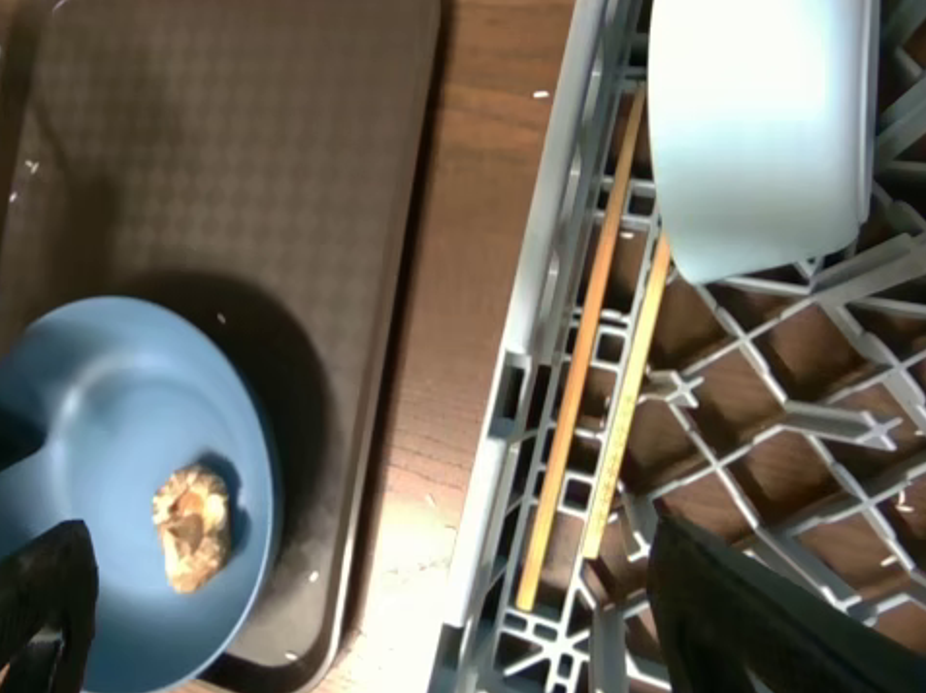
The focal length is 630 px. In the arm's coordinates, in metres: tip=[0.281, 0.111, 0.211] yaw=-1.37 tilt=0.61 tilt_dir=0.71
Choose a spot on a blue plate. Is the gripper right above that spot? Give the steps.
Blue plate: pixel (113, 373)
Going straight down, the gripper lands at: (496, 482)
Offset right in the picture ≈ -0.227 m
Offset up in the picture ≈ 0.043 m
Picture right, in the arm's axes = (cos(yaw), sin(yaw)) = (cos(-1.37), sin(-1.37)) = (0.199, -0.980)
Picture up, in the arm's axes = (-sin(yaw), cos(yaw)) = (0.980, 0.199)
Move = offset right × picture right + offset up × picture up = -0.227 × (0.199, -0.980) + 0.043 × (0.980, 0.199) = (-0.003, 0.231) m
Goal = tip + move = (0.281, 0.111) + (-0.003, 0.231) = (0.278, 0.342) m
Length of the move = √((-0.003)² + 0.231²) = 0.231 m
Lined up (within 0.02 m)? 0.231 ≥ 0.02, so no
